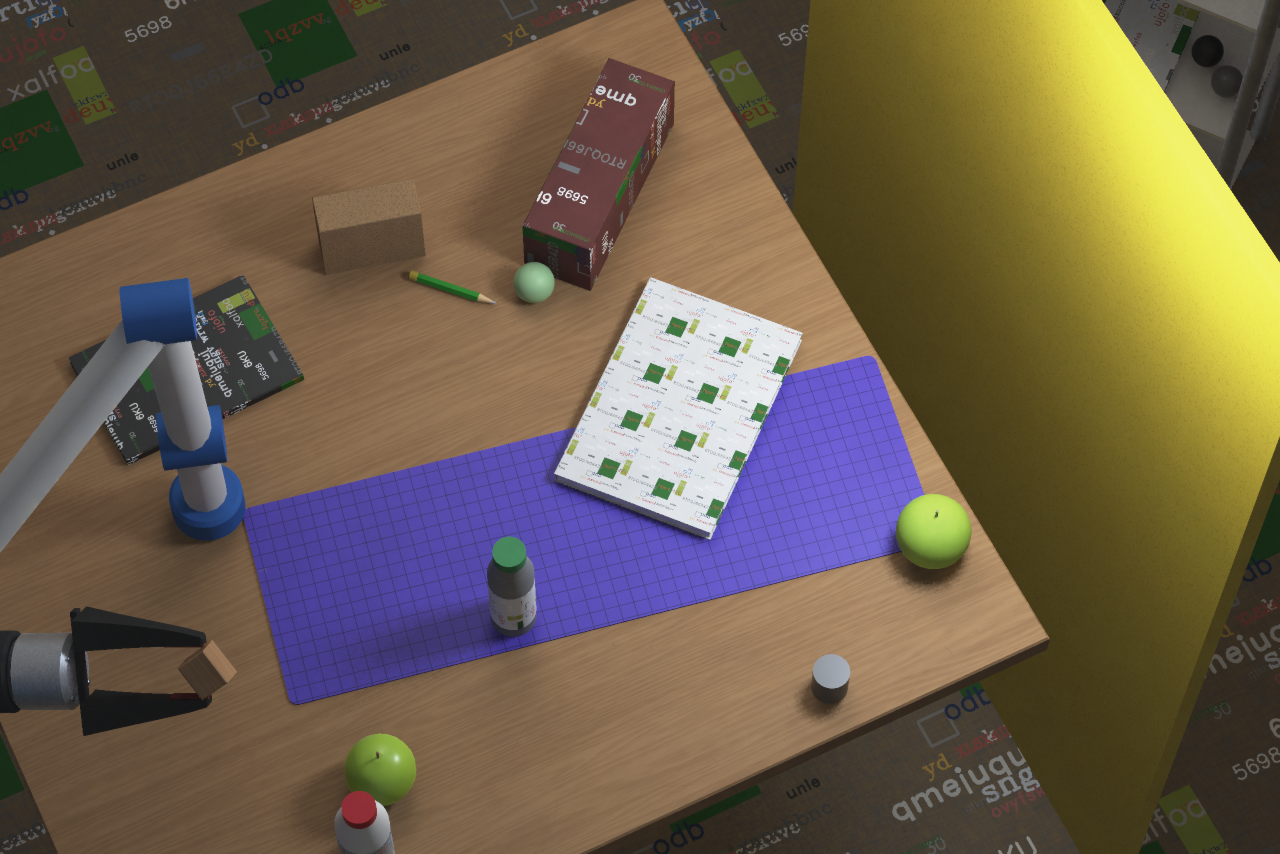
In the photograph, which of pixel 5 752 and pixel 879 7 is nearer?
pixel 879 7

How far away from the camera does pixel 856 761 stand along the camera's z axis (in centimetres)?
401.6

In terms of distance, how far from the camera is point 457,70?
14.693ft

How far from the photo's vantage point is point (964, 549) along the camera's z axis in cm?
309.7

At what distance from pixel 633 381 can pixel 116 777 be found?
613 millimetres

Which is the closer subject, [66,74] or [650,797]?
[650,797]

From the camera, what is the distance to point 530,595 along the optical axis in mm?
3037

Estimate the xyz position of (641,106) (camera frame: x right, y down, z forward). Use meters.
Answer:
(0.001, -0.312, 3.277)

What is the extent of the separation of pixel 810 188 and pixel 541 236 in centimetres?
74.0

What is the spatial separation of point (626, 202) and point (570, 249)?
97 millimetres

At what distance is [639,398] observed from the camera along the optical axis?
125.79 inches

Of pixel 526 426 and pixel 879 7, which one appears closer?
pixel 526 426

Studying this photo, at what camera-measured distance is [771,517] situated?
315.3 cm

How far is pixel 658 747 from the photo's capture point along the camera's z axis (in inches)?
119.91

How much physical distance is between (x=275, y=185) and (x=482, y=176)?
20.5 cm

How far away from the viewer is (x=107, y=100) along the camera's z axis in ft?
14.613

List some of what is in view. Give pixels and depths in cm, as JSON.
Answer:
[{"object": "book", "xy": [678, 408], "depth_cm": 319.0}, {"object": "pencil", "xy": [448, 287], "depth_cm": 326.1}]

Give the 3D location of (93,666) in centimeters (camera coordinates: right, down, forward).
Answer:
(-50.0, 21.9, 308.1)
